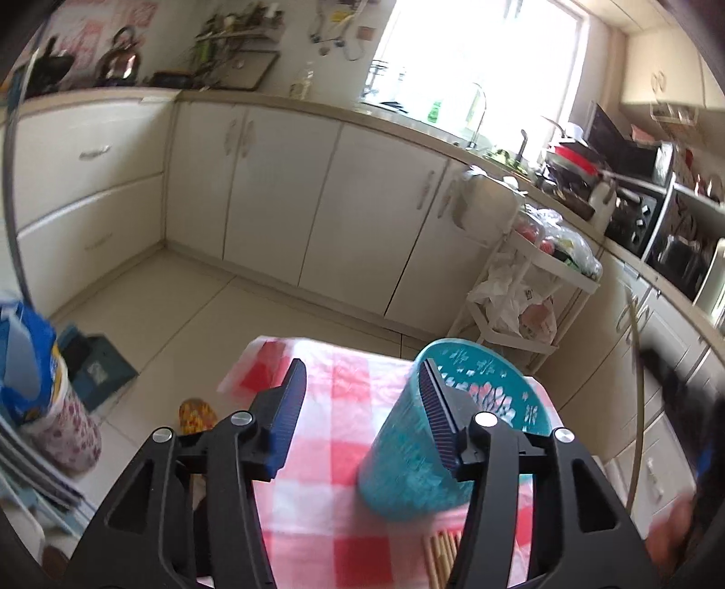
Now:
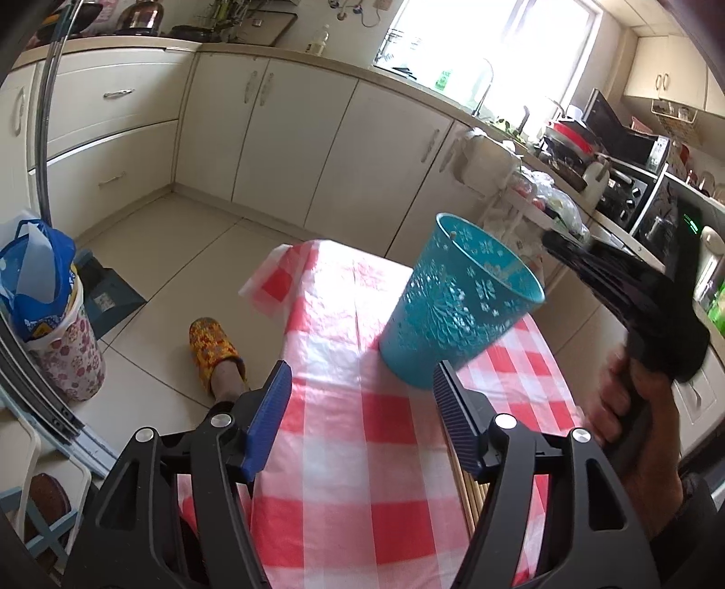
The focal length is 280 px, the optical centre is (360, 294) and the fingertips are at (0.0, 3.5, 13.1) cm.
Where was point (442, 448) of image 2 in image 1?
[422, 582]
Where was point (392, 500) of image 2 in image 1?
out of view
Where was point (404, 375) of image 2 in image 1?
[384, 512]
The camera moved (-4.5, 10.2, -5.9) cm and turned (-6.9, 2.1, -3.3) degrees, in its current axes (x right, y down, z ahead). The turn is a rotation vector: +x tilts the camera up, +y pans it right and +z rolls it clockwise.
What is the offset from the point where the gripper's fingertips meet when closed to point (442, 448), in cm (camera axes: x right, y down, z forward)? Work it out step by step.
Same point in image 1: (422, 582)
Lens distortion: too large to triangulate
Depth by eye ≈ 24.5 cm
Right of the camera ≈ 8.4 cm
Down from the camera ≈ 15.7 cm
From the fingertips = (right, down, depth) - fingertips = (8.4, 15.7, 24.5) - (0.0, 3.5, 13.1) = (8.4, 12.2, 11.4) cm
Between the fingers? no
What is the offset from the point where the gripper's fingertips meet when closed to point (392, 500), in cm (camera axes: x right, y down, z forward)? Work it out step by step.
Same point in image 1: out of view, so can't triangulate
Depth by eye ≈ 18.6 cm
Right of the camera ≈ 2.7 cm
Down from the camera ≈ 17.2 cm
From the fingertips = (right, down, depth) - fingertips = (2.7, 17.2, 18.6) - (0.0, 3.5, 13.1) = (2.7, 13.7, 5.5) cm
Between the fingers? no
